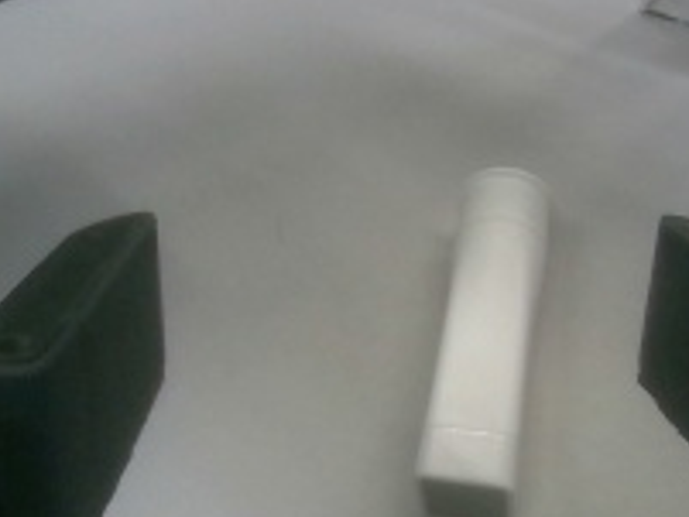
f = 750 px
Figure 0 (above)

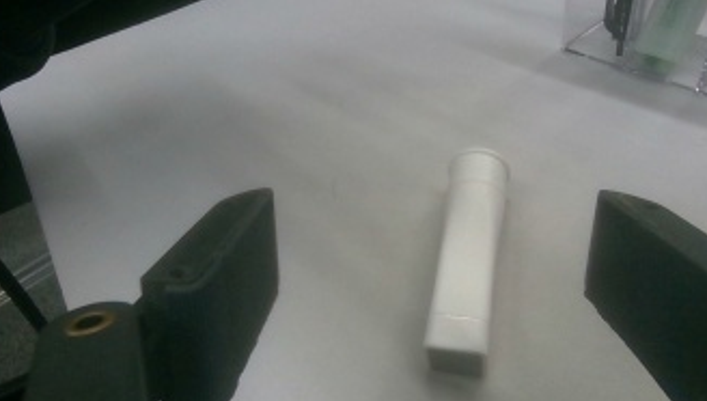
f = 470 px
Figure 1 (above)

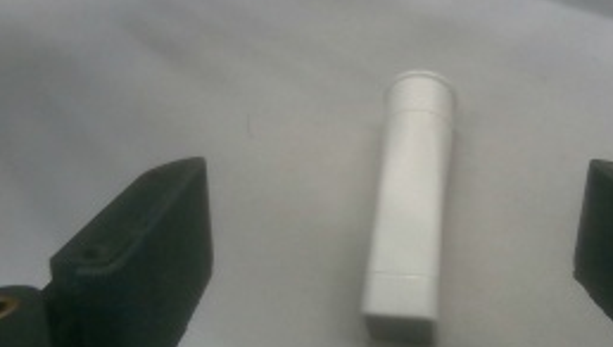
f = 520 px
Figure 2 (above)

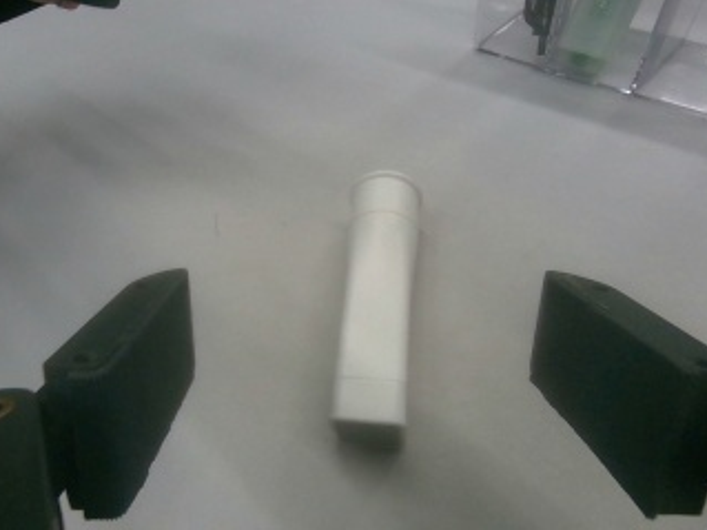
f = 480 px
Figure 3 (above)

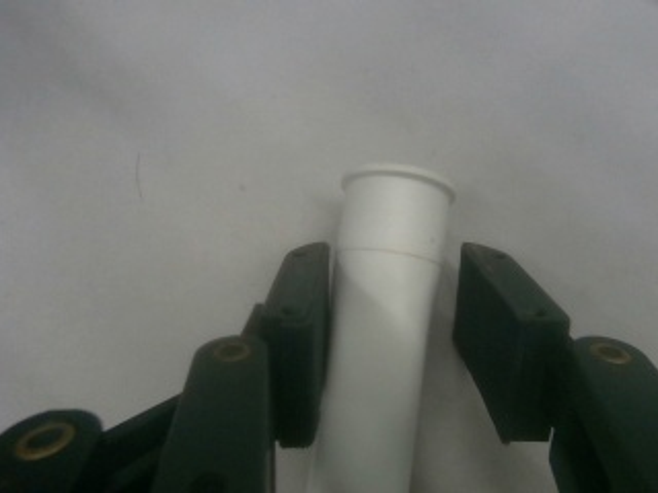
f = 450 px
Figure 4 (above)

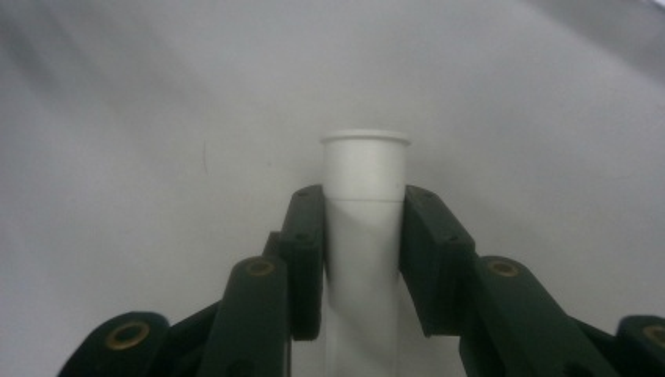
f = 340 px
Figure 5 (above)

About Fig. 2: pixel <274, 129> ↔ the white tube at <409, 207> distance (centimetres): 8.2
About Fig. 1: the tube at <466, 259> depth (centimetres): 16.0
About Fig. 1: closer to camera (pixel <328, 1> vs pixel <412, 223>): pixel <412, 223>
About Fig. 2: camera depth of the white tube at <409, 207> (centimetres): 14.6
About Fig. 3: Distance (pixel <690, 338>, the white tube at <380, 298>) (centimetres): 7.9
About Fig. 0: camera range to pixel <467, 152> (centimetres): 24.7
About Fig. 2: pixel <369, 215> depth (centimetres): 17.4
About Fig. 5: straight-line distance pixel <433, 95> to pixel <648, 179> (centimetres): 8.1
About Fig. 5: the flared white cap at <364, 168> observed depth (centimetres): 7.5
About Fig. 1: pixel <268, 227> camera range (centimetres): 9.6
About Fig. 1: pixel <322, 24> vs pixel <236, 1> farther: pixel <236, 1>
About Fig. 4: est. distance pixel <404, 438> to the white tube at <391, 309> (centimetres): 2.5
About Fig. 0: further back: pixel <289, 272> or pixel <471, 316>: pixel <289, 272>
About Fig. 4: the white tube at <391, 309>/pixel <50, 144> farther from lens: pixel <50, 144>
